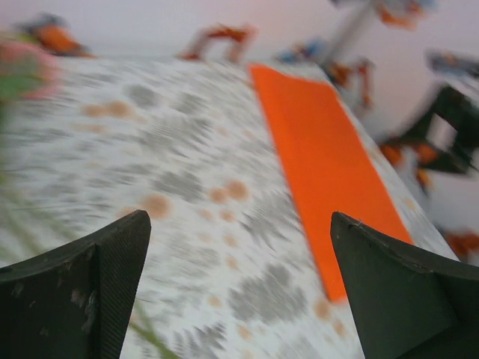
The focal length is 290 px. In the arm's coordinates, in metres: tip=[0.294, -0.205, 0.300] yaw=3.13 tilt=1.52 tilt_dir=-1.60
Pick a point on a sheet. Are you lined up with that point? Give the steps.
Sheet: pixel (165, 138)
Spot straight below the gripper: (151, 324)
Gap right in the picture ≈ -0.031 m (as if seen from straight overhead; perspective puts the point's pixel right of the landing spot)
Gap up in the picture ≈ 0.295 m
Picture right, in the arm's axes = (cos(yaw), sin(yaw)) = (cos(3.13), sin(3.13)) = (-1.000, 0.012)
Picture up, in the arm's axes = (-sin(yaw), cos(yaw)) = (-0.012, -1.000)
Move = gap right × picture right + gap up × picture up = -0.031 × (-1.000, 0.012) + 0.295 × (-0.012, -1.000) = (0.027, -0.295) m
New position = tip + move = (0.294, -0.205) + (0.027, -0.295) = (0.321, -0.500) m
Distance to move = √(0.027² + (-0.295)²) = 0.296 m
Lined up (within 0.02 m)? 0.296 ≥ 0.02, so no
